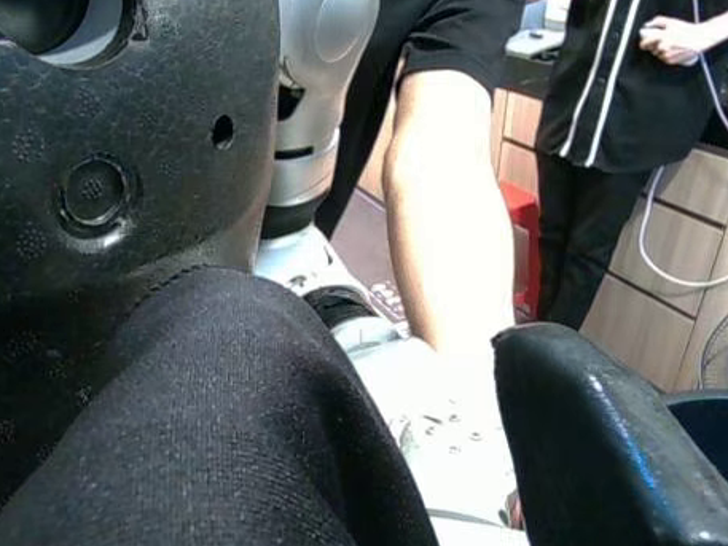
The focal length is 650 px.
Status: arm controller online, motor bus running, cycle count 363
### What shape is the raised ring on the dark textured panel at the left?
Round

### Range to pixel 457,150? Measure in centimetres. Use a full sentence.
Pixel 457,150 sits 49.5cm from the camera.

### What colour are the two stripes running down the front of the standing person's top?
White

### From the camera's point of view, is the cloth @ 196,475 or pixel 591,86 farther away? Use a full sentence.
Of the pair pixel 591,86 and the cloth @ 196,475, the one farther out is pixel 591,86.

### Give me the range from the camera to pixel 494,201. Measure in centimetres. Use a full sentence.
Pixel 494,201 has a depth from the camera of 47.4cm.

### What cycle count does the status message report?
363

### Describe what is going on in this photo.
Someone's bare, brightly lit arm in a short dark sleeve reaches down beside silver and white robot parts. Another person in dark clothes stands behind, holding a small pale object in one hand, with wood-look cabinets nearby. Dark fabric and a dark textured panel fill much of the foreground.

### what is distance of pixel 579,123 to the camera
Measure in centimetres. Use a full sentence.
In this image, the depth of pixel 579,123 is roughly 132.0cm.

